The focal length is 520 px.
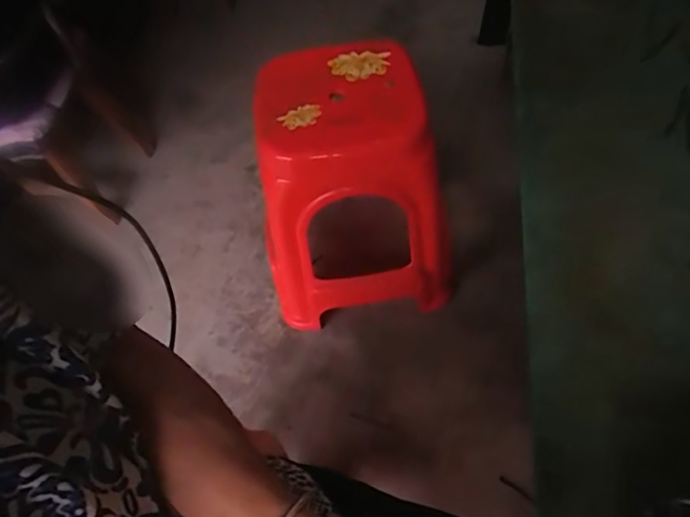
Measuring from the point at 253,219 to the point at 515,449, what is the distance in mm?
804

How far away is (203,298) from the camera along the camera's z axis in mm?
1234

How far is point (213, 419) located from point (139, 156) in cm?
141.8

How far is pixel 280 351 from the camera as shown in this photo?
44.82 inches

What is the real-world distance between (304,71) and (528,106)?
15.29 inches

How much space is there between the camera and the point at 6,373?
24.4 centimetres

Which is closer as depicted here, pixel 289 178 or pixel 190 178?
pixel 289 178

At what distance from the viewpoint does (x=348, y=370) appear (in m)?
1.075

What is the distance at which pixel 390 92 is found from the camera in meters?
0.875

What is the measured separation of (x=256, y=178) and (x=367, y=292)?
21.02 inches

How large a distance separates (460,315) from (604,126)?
470mm

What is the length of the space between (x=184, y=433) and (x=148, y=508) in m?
0.044

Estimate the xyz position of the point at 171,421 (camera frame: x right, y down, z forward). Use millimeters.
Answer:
(-106, 99, 317)

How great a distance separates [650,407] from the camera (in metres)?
0.427

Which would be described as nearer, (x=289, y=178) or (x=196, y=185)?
(x=289, y=178)

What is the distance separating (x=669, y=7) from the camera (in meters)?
0.726

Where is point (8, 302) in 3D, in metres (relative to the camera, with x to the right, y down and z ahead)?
(-0.145, 0.019, 0.224)

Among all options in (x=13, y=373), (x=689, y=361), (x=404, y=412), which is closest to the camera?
(x=13, y=373)

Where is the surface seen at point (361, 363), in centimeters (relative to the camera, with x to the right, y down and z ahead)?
(3.5, 21.8, 107.9)

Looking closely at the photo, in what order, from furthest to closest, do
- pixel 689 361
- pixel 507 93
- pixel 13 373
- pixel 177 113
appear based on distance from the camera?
pixel 177 113
pixel 507 93
pixel 689 361
pixel 13 373

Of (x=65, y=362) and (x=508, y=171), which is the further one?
(x=508, y=171)

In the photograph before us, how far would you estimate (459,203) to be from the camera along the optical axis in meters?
1.281

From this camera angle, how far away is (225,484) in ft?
0.965
